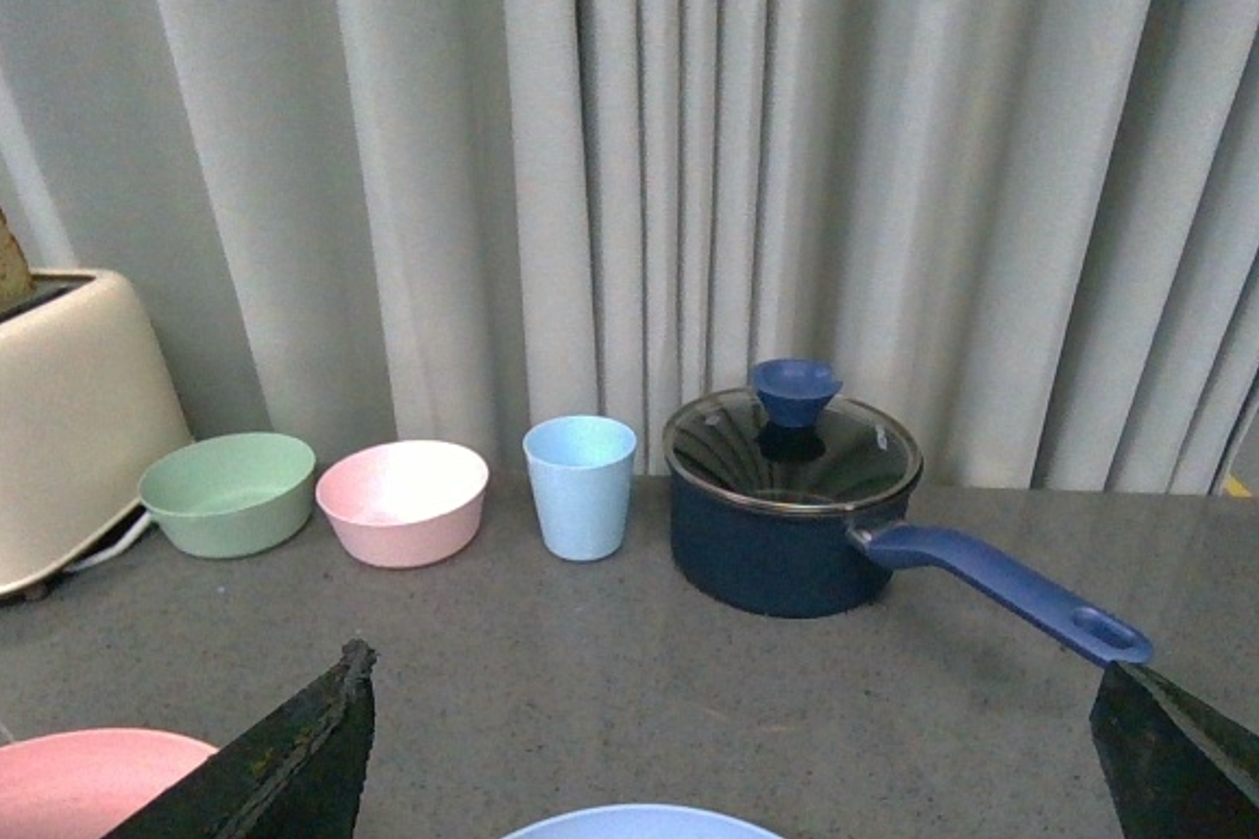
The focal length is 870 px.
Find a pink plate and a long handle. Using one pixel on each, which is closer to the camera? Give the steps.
Pink plate: at (38, 796), depth ≈ 39.6 cm
Long handle: at (900, 545), depth ≈ 47.3 cm
Comparison: 39.6 < 47.3
Closer: pink plate
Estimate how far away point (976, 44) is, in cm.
54.9
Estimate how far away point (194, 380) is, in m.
0.712
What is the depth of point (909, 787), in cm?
43.3
